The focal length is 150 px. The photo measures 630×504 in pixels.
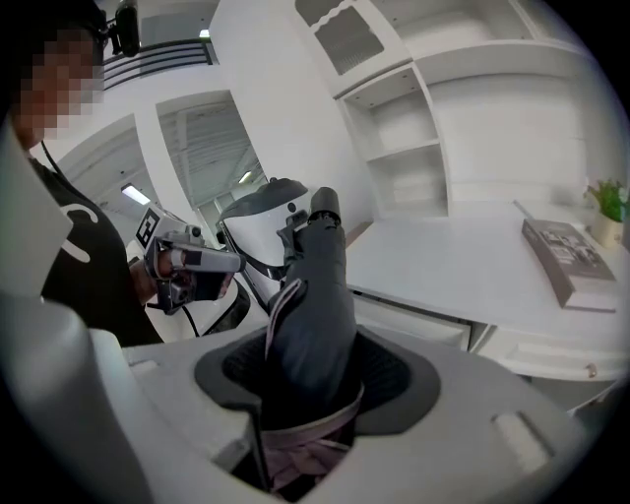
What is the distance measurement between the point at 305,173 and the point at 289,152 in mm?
228

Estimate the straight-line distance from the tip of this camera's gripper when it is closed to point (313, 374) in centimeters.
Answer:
3.9

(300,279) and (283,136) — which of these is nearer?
(300,279)

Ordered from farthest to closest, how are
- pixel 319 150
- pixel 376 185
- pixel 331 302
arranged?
1. pixel 319 150
2. pixel 376 185
3. pixel 331 302

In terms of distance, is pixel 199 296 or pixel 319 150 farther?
pixel 319 150

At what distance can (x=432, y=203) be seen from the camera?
0.547 meters

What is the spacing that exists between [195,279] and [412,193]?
875mm

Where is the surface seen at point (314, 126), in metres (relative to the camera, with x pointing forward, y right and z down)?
(0.783, -0.008, -0.789)

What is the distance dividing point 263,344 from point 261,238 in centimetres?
68.2

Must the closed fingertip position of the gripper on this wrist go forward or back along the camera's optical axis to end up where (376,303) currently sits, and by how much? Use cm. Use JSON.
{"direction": "forward", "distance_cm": 29.4}

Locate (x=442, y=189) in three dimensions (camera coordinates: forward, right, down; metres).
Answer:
(0.531, 0.580, -0.281)

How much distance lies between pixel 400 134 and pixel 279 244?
78.9 centimetres

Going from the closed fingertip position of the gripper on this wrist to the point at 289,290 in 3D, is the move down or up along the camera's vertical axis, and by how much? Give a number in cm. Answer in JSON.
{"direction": "up", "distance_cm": 2.6}

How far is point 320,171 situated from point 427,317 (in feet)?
3.287

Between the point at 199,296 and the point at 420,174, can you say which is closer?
the point at 199,296

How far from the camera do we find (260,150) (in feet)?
4.098

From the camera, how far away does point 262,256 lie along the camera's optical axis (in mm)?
743

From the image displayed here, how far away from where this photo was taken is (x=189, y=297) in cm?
19.1

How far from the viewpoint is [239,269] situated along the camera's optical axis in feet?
0.606

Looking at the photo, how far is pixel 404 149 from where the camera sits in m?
0.381

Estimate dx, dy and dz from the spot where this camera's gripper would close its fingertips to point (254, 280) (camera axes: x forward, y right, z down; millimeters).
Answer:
(746, -363, 124)

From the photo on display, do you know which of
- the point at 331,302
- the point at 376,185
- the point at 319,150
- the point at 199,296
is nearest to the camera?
the point at 331,302

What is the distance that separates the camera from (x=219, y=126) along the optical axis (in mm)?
1778

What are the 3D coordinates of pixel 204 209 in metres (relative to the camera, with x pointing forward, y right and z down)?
(4.914, -4.357, -1.629)

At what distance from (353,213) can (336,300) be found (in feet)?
3.058

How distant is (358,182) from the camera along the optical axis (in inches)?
31.91

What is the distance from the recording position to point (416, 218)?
49.0cm
